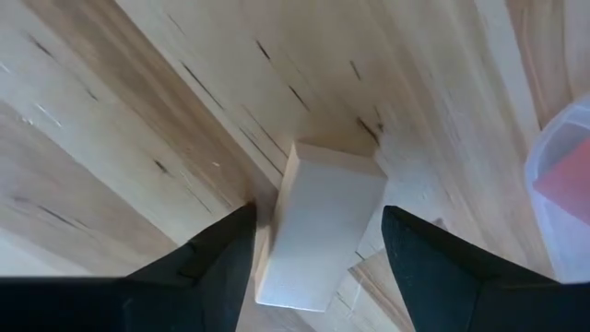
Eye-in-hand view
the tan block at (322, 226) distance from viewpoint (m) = 0.09
